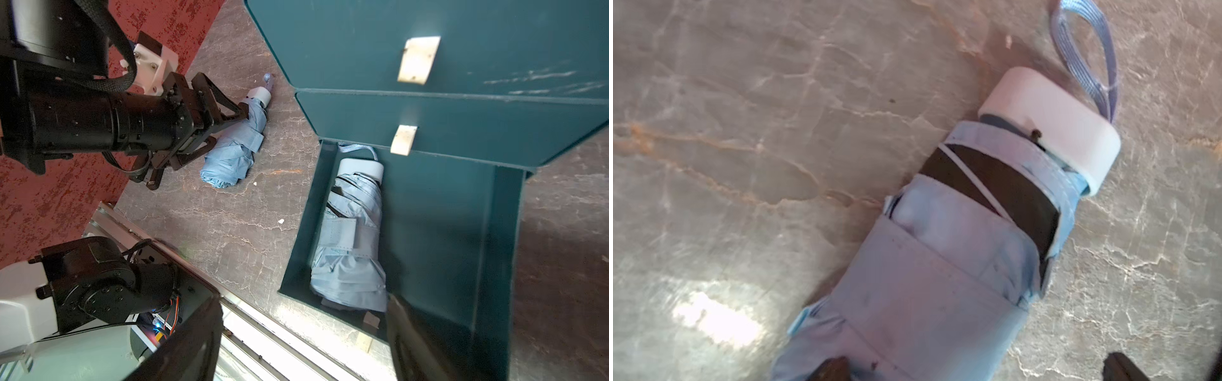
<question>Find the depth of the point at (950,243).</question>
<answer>The estimated depth of the point at (950,243) from the camera is 0.102 m.</answer>
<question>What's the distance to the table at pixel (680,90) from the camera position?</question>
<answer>From where the picture was taken, the table at pixel (680,90) is about 0.131 m away.</answer>
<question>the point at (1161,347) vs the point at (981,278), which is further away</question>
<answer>For the point at (1161,347) versus the point at (981,278), the deeper object is the point at (1161,347).</answer>
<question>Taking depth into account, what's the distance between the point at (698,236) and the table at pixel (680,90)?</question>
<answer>Going straight from the point at (698,236) to the table at pixel (680,90) covers 0.048 m.</answer>
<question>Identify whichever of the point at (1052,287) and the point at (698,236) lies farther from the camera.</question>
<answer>Between the point at (1052,287) and the point at (698,236), the greater distance from the camera belongs to the point at (1052,287).</answer>
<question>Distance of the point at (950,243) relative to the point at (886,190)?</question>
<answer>The Euclidean distance from the point at (886,190) to the point at (950,243) measures 0.048 m.</answer>
